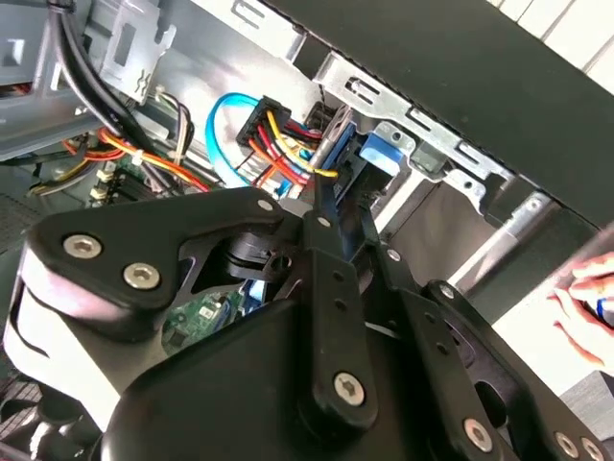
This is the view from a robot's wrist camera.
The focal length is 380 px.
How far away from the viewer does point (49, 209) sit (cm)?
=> Approximately 34.6 centimetres
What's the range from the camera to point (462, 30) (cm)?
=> Approximately 12.5 centimetres
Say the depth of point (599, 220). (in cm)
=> Approximately 14.3 centimetres
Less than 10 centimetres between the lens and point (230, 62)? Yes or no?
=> No
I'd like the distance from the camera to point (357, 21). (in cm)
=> Approximately 12.8 centimetres
